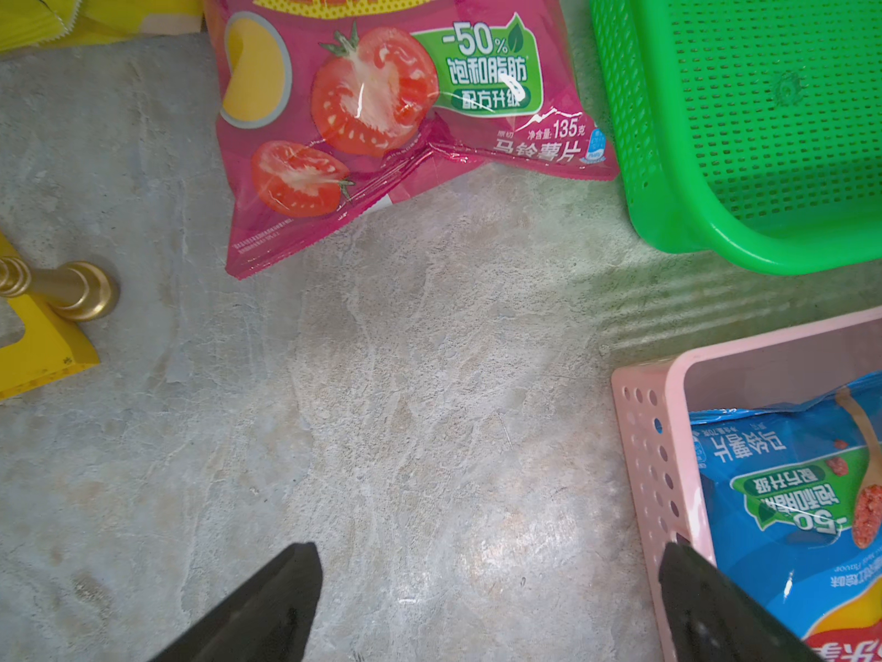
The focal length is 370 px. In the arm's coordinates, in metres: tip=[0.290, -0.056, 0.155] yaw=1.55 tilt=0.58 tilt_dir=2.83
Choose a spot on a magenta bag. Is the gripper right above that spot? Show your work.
Magenta bag: at (375, 100)
Going straight down, the gripper lands at: (451, 447)
Gap right in the image ~ -0.039 m
Gap up in the image ~ 0.149 m
Image right, in the arm's axes = (cos(yaw), sin(yaw)) = (cos(1.55), sin(1.55)) = (0.021, 1.000)
Image up, in the arm's axes = (-sin(yaw), cos(yaw)) = (-1.000, 0.021)
Move = gap right * image right + gap up * image up = -0.039 * (0.021, 1.000) + 0.149 * (-1.000, 0.021) = (-0.150, -0.036) m
New position = tip + move = (0.290, -0.056) + (-0.150, -0.036) = (0.140, -0.092) m
Distance to move = sqrt((-0.150)**2 + (-0.036)**2) = 0.154 m
Lined up (within 0.02 m)? 0.154 >= 0.02, so no
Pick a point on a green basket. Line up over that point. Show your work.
Green basket: at (823, 132)
Going straight down, the gripper lands at: (451, 447)
Gap right in the image ~ 0.297 m
Gap up in the image ~ 0.226 m
Image right, in the arm's axes = (cos(yaw), sin(yaw)) = (cos(1.55), sin(1.55)) = (0.021, 1.000)
Image up, in the arm's axes = (-sin(yaw), cos(yaw)) = (-1.000, 0.021)
Move = gap right * image right + gap up * image up = 0.297 * (0.021, 1.000) + 0.226 * (-1.000, 0.021) = (-0.220, 0.302) m
New position = tip + move = (0.290, -0.056) + (-0.220, 0.302) = (0.070, 0.246) m
Distance to move = sqrt((-0.220)**2 + 0.302**2) = 0.374 m
Already lined up (within 0.02 m)? 0.374 >= 0.02, so no
